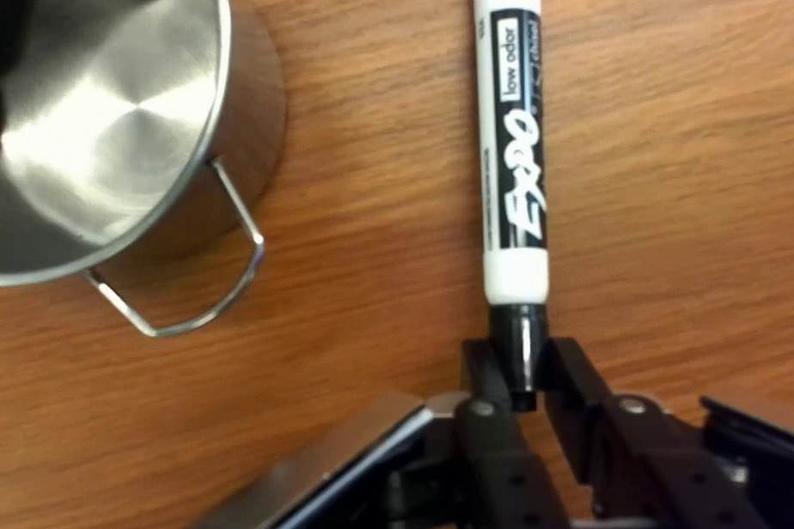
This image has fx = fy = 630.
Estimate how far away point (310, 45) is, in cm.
19.1
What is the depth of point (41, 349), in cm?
20.2
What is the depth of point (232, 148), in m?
0.14
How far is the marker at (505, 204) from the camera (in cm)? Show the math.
Physical span: about 1.7 cm
Edge pixels: (482, 205), (545, 203)
Span in pixels = sqrt((545 - 482)^2 + (205 - 203)^2) = 63 px
Distance = focal length * physical span / span in pixels = 630 * 1.7 / 63 = 17.0 cm
